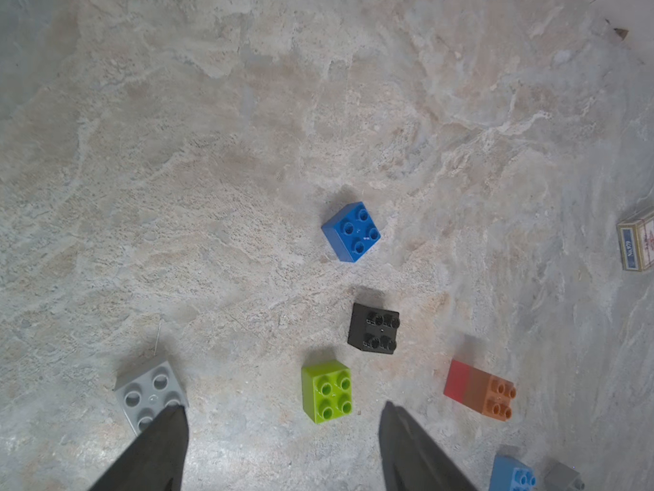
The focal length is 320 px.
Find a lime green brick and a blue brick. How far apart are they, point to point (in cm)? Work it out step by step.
Lime green brick: pixel (328, 378), depth ≈ 22.6 cm
Blue brick: pixel (350, 230), depth ≈ 23.2 cm
Difference across the image ≈ 9.9 cm
Depth difference = 23.2 − 22.6 = 0.6 cm
Straight-line distance = √(difference across the image² + depth difference²) = √(9.9² + 0.6²) = 9.9 cm
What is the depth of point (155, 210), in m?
0.200
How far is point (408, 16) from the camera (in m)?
0.280
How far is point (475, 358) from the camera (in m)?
0.308
